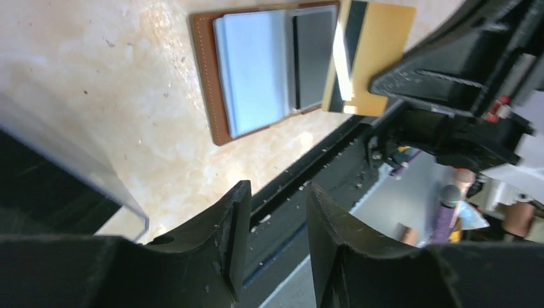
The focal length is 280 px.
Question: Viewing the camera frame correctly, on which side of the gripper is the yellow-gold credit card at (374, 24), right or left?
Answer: Right

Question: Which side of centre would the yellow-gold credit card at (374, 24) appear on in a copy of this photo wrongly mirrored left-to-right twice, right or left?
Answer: Right

